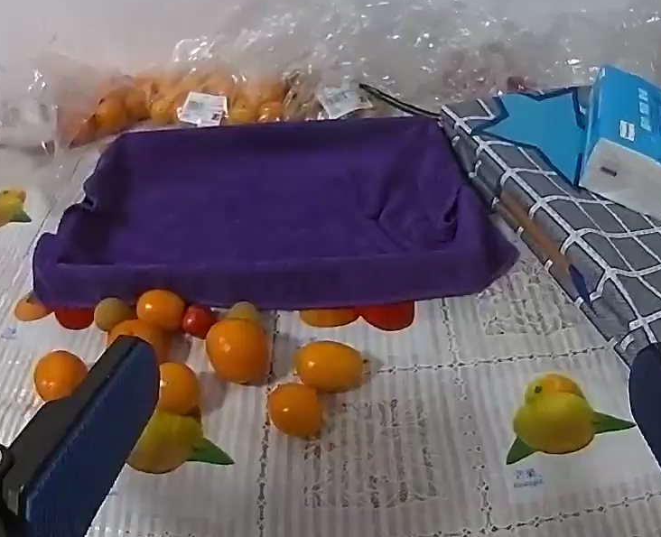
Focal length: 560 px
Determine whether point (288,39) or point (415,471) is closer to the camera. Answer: Point (415,471)
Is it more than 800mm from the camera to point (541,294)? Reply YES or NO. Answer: NO
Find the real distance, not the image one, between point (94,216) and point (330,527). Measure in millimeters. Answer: 332mm
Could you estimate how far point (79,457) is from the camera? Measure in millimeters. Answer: 84mm
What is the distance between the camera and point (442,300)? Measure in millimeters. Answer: 406mm
